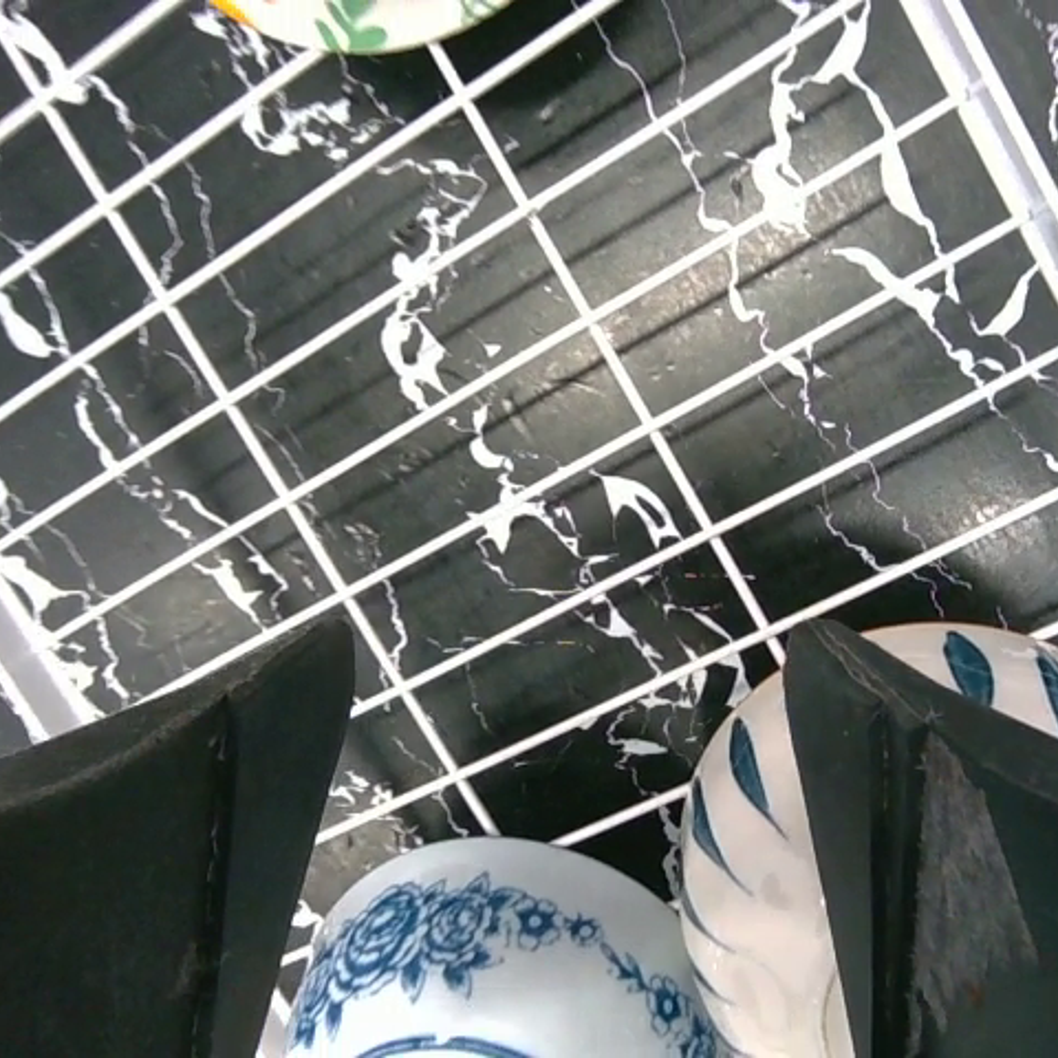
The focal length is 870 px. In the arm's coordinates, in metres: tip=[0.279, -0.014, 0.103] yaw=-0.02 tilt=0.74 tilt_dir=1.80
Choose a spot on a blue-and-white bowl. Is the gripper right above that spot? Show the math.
Blue-and-white bowl: pixel (754, 904)
Where the gripper would land: (648, 543)
Error right in the picture ≈ 0.033 m
Error up in the picture ≈ -0.053 m
Picture right, in the arm's axes = (cos(yaw), sin(yaw)) = (cos(-0.02), sin(-0.02)) = (1.000, -0.020)
Picture up, in the arm's axes = (-sin(yaw), cos(yaw)) = (0.020, 1.000)
Move = error right × picture right + error up × picture up = 0.033 × (1.000, -0.020) + (-0.053) × (0.020, 1.000) = (0.032, -0.054) m
New position = tip + move = (0.279, -0.014) + (0.032, -0.054) = (0.311, -0.068) m
Distance to move = √(0.032² + (-0.054)²) = 0.063 m
Lined up (within 0.02 m)? 0.063 ≥ 0.02, so no
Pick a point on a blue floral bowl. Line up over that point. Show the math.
Blue floral bowl: pixel (479, 946)
Where the gripper would land: (648, 543)
Error right in the picture ≈ -0.024 m
Error up in the picture ≈ -0.076 m
Picture right, in the arm's axes = (cos(yaw), sin(yaw)) = (cos(-0.02), sin(-0.02)) = (1.000, -0.020)
Picture up, in the arm's axes = (-sin(yaw), cos(yaw)) = (0.020, 1.000)
Move = error right × picture right + error up × picture up = -0.024 × (1.000, -0.020) + (-0.076) × (0.020, 1.000) = (-0.026, -0.076) m
New position = tip + move = (0.279, -0.014) + (-0.026, -0.076) = (0.253, -0.090) m
Distance to move = √((-0.026)² + (-0.076)²) = 0.080 m
Lined up to begin with (within 0.02 m)? 0.080 ≥ 0.02, so no
